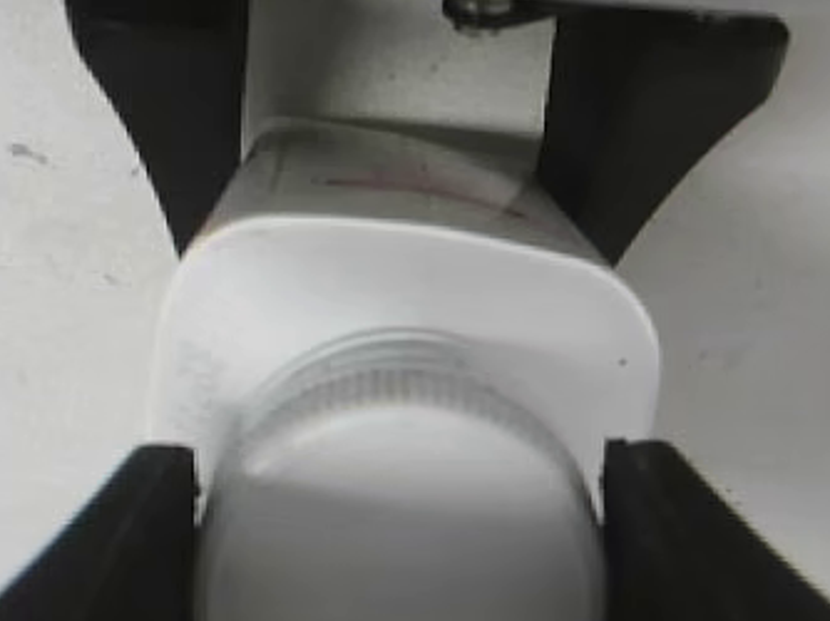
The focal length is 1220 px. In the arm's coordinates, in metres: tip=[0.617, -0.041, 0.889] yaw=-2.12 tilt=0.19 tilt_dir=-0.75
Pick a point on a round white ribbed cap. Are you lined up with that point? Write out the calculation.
Round white ribbed cap: pixel (398, 575)
Going straight down, the gripper lands at: (404, 541)
Error right in the picture ≈ -0.002 m
Error up in the picture ≈ 0.003 m
Picture right, in the arm's axes = (cos(yaw), sin(yaw)) = (cos(-2.12), sin(-2.12)) = (-0.522, -0.853)
Picture up, in the arm's axes = (-sin(yaw), cos(yaw)) = (0.853, -0.522)
Move = error right × picture right + error up × picture up = -0.002 × (-0.522, -0.853) + 0.003 × (0.853, -0.522) = (0.004, 0.000) m
New position = tip + move = (0.617, -0.041) + (0.004, 0.000) = (0.621, -0.041) m
Distance to move = √(0.004² + 0.000²) = 0.004 m
Lined up (within 0.02 m)? 0.004 < 0.02, so yes
